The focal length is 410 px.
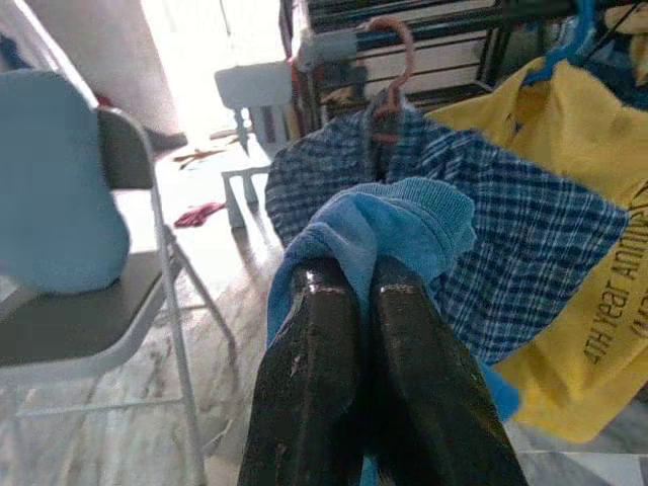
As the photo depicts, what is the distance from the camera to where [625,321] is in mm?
444

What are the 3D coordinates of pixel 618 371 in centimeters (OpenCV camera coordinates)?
(32.8, 14.5, 46.5)

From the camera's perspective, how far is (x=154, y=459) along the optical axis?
928 mm

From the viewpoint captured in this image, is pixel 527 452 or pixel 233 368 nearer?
pixel 527 452

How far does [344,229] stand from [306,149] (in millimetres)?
420

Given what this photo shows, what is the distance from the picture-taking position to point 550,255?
0.372 metres

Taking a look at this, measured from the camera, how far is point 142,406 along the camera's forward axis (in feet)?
3.364

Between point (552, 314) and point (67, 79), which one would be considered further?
point (67, 79)

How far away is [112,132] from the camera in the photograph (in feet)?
2.772

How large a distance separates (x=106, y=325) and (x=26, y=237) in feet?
0.866

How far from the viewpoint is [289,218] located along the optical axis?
0.513 meters

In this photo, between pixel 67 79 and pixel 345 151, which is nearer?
pixel 345 151

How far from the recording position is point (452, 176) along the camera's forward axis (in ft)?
1.290

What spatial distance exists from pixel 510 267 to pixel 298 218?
0.245 m

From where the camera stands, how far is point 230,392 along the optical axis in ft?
3.456

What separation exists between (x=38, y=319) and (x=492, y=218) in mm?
854

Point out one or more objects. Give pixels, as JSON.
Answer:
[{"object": "pink hanger", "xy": [409, 60]}]

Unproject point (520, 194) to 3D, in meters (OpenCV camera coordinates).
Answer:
(0.173, -0.043, 0.369)
